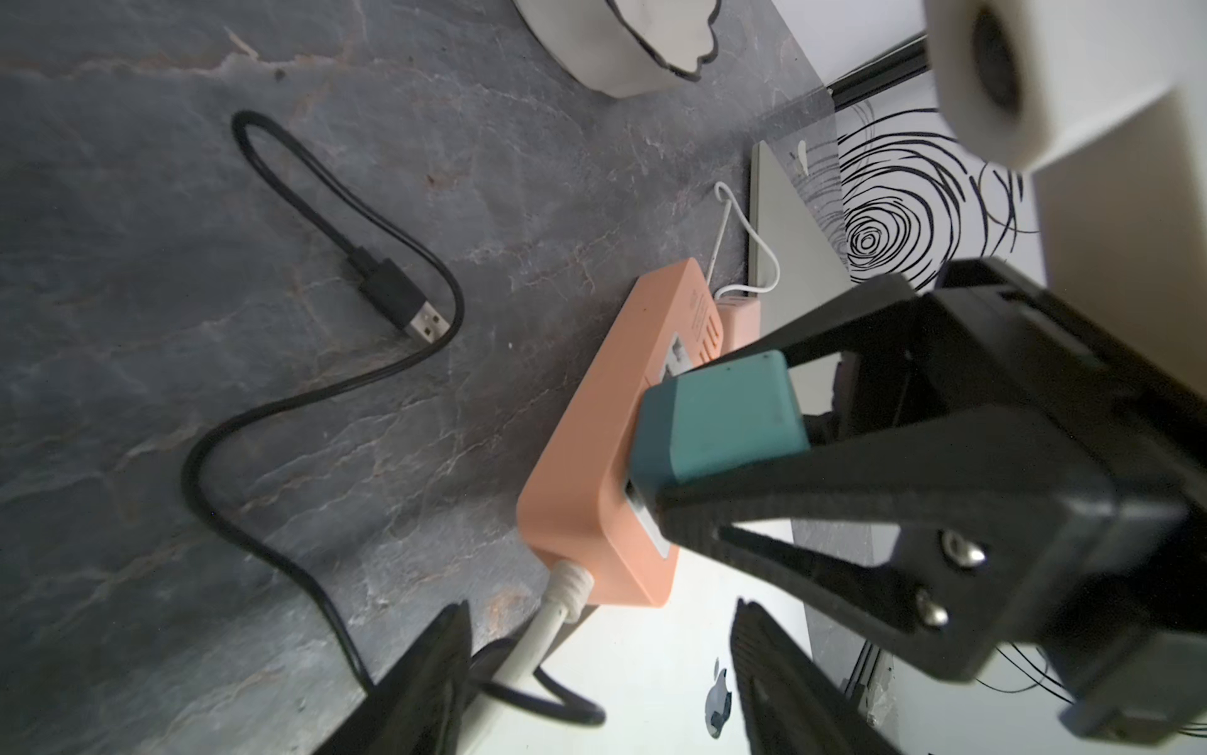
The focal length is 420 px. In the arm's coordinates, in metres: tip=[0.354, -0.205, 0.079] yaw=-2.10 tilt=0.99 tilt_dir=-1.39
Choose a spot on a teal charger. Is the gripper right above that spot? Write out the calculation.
Teal charger: pixel (718, 418)
Going straight down, the gripper lands at: (438, 559)
Offset right in the picture ~ 0.033 m
Offset up in the picture ~ 0.043 m
Picture right, in the arm's axes = (cos(yaw), sin(yaw)) = (cos(-2.10), sin(-2.10)) = (-0.505, -0.863)
Picture up, in the arm's axes = (-sin(yaw), cos(yaw)) = (0.863, -0.505)
Move = offset right * picture right + offset up * picture up = 0.033 * (-0.505, -0.863) + 0.043 * (0.863, -0.505) = (0.020, -0.050) m
Target = tip + move = (0.354, -0.205) + (0.020, -0.050) = (0.374, -0.255) m
Length of the move = sqrt(0.020**2 + (-0.050)**2) = 0.054 m
Lined up (within 0.02 m)? 0.054 >= 0.02, so no
